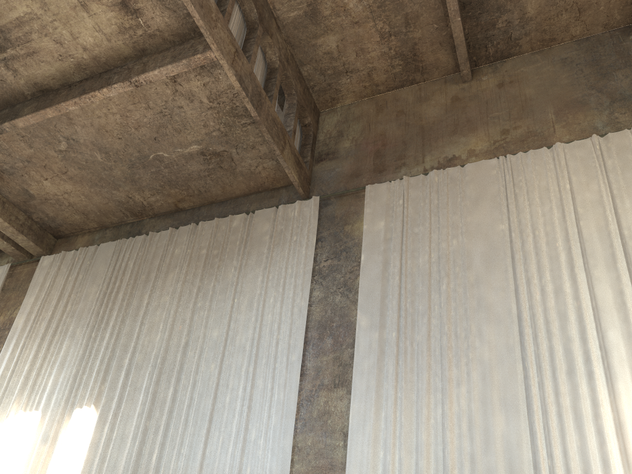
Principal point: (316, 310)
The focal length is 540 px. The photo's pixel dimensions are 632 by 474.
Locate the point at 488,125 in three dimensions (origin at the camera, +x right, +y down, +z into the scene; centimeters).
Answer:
(332, -355, 1042)

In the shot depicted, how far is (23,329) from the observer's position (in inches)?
495

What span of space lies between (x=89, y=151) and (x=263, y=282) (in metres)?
4.82

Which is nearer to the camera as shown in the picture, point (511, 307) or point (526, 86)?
point (511, 307)

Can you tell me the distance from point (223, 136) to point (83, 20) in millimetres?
3017

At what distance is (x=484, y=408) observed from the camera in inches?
296

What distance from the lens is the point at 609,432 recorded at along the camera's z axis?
6776 millimetres

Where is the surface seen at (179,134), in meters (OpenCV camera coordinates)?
(-2.71, -3.50, 10.82)

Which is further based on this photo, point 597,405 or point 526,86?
point 526,86

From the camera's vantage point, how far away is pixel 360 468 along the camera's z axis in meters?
7.77

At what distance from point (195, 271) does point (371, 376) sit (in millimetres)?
4782

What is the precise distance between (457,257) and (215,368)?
15.2 ft

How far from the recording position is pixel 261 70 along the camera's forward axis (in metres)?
10.7

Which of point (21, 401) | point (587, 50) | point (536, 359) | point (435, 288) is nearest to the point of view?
point (536, 359)

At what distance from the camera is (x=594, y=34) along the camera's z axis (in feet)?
34.7

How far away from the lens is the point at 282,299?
9971mm

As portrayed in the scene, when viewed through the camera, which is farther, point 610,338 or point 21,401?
point 21,401

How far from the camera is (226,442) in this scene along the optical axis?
8866 mm

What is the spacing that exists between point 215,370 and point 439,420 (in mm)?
4147

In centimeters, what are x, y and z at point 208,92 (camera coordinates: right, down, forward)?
(-196, -398, 989)

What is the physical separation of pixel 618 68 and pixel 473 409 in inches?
279

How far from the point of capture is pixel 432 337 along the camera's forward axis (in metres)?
8.44

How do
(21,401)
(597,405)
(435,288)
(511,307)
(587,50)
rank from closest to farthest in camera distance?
1. (597,405)
2. (511,307)
3. (435,288)
4. (587,50)
5. (21,401)
